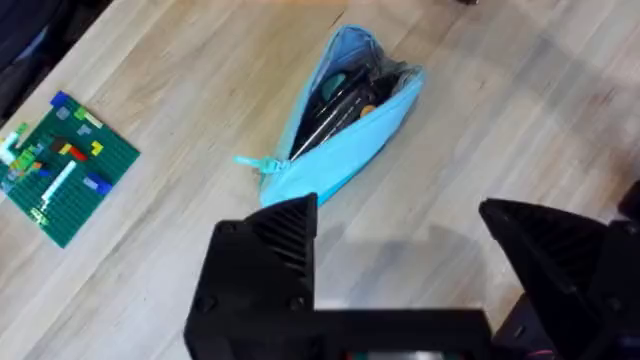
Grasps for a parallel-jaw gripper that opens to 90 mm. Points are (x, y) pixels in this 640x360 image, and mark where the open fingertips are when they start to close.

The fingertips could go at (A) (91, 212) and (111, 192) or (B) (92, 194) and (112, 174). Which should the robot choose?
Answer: B

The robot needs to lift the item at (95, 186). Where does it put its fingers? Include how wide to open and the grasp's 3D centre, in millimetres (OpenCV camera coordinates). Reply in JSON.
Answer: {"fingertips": [[93, 195], [111, 173]], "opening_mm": 37, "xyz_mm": [-290, 1, 491]}

